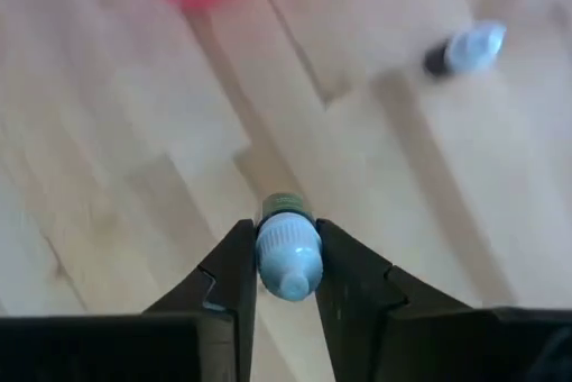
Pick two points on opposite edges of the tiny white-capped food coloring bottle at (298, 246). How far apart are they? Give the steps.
Real span ≈ 1.6 cm
Endpoints: (256, 246), (322, 246)
Apparent span = 322 - 256 = 66 px
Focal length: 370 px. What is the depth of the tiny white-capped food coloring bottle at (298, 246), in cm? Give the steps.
Distance from the camera = focal length * real span / apparent span = 370 * 1.6 / 66 = 9.0 cm
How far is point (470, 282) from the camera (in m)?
0.20
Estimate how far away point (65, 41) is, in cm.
19.8
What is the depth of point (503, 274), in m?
0.20
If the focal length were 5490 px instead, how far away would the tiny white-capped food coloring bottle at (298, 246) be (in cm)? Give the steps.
Distance from the camera = focal length * real span / apparent span = 5490 * 1.6 / 66 = 133.1 cm
